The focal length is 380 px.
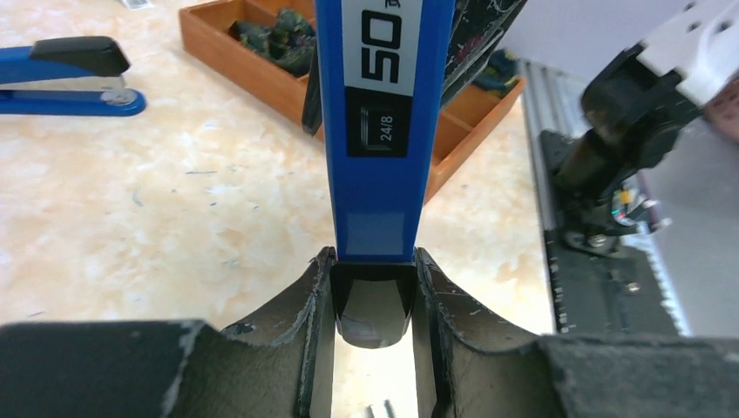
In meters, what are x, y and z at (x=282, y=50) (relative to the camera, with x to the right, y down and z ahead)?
(-0.099, -0.170, 0.399)

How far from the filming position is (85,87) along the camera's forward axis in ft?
1.105

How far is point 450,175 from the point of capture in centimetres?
40.5

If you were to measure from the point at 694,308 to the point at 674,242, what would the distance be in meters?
0.090

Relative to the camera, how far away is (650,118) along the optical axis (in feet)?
1.052

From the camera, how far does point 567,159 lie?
0.422m

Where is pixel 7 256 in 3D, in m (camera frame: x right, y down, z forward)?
(-0.248, 0.032, 0.250)

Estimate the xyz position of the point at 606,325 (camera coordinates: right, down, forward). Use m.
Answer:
(0.203, 0.102, 0.327)

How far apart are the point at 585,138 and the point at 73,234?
1.542 feet

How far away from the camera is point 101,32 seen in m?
0.434

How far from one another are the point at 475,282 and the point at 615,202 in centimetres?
22.1

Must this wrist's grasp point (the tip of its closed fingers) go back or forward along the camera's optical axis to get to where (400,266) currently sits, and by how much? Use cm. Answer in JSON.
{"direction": "back", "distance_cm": 3.1}

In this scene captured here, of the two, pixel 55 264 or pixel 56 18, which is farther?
pixel 56 18

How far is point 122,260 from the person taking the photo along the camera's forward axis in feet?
0.875

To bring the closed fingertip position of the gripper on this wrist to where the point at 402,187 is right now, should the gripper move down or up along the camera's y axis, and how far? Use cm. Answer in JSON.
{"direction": "up", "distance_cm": 2.5}

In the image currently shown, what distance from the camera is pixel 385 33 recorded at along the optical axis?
0.073m

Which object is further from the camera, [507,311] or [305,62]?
[305,62]

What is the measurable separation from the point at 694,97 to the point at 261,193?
1.227ft

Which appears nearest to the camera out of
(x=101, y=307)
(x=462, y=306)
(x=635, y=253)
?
(x=462, y=306)

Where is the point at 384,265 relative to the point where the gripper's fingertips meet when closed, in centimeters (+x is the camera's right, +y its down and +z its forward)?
(0.3, -0.2, -3.2)

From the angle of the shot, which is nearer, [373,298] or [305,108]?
[373,298]

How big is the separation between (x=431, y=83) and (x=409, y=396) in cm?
23.2

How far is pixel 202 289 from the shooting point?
267 mm

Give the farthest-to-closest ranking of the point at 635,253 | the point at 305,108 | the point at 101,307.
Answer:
the point at 635,253
the point at 101,307
the point at 305,108

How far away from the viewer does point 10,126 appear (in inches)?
12.54

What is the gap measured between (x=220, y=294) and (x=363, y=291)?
0.599 feet

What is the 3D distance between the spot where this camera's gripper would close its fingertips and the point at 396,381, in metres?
0.148
